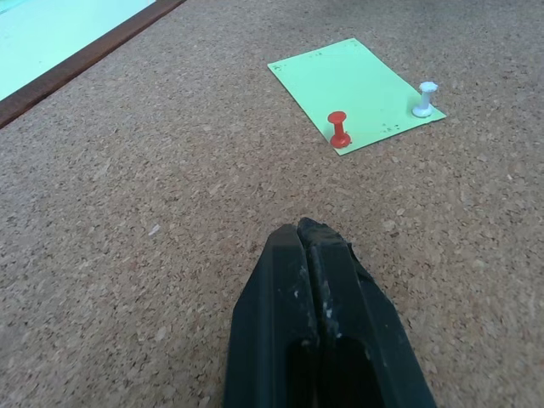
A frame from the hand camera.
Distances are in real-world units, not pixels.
distance from the spot at column 155, row 164 to the spot at column 339, row 295 is roughly 99 millimetres
Of the spot at column 172, row 68 and the spot at column 155, row 164, the one in front from the camera's view is the spot at column 155, row 164.
Along the camera's viewing axis, the spot at column 94, row 371 is 87 millimetres out.
From where the picture was taken, the spot at column 287, row 175 is about 124 millimetres away.
From the viewpoint of this photo, the spot at column 352, row 291 is 62 millimetres away.
Along the camera's viewing axis, the spot at column 339, row 295 is 61 millimetres out.
The spot at column 137, row 53 sits 194 millimetres from the camera.
